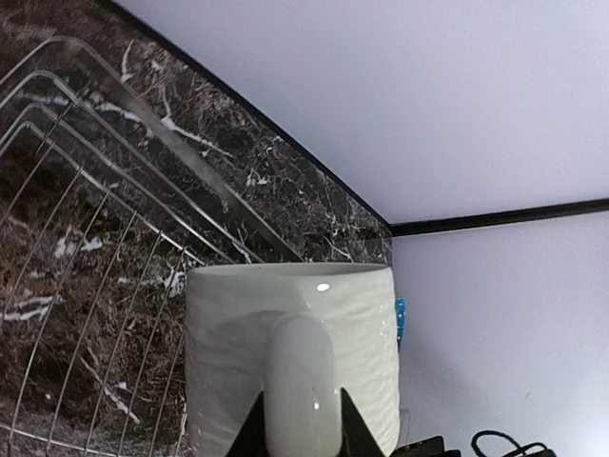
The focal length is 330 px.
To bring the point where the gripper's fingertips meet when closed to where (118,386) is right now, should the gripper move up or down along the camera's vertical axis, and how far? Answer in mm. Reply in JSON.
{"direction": "down", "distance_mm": 81}

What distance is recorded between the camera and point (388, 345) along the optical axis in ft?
0.386

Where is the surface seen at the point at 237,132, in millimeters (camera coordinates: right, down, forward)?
(-76, -124, 402)

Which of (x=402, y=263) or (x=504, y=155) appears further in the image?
(x=402, y=263)

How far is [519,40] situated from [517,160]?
1.079 feet

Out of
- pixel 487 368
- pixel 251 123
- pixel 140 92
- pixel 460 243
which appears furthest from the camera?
pixel 460 243

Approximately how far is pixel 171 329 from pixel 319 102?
360 millimetres

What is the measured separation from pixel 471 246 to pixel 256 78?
2.527ft

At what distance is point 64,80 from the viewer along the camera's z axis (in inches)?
8.32

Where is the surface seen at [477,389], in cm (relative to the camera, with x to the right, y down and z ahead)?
(49.5, 43.8, 72.7)

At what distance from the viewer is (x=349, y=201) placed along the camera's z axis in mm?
680

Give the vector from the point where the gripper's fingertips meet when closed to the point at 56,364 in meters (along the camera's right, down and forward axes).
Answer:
(-0.187, 0.049, 0.097)

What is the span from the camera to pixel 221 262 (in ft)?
1.174

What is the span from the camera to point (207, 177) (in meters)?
0.354

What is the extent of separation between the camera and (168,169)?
1.013 feet

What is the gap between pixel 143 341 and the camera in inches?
10.29

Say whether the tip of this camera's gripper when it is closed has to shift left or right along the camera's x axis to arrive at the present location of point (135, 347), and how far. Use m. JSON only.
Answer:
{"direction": "left", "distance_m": 0.146}

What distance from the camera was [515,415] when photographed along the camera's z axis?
641 millimetres

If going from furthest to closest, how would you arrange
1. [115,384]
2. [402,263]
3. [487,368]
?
1. [402,263]
2. [487,368]
3. [115,384]

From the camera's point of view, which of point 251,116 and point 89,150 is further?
point 251,116

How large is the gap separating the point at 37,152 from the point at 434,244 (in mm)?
967

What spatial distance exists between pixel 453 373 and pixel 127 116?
3.080 feet

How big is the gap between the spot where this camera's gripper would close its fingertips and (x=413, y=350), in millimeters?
894

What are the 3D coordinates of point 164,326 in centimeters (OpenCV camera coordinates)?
(-12.6, 9.1, 28.4)

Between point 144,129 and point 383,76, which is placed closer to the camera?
point 144,129

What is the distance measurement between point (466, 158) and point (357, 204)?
260 mm

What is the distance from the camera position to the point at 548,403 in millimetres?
599
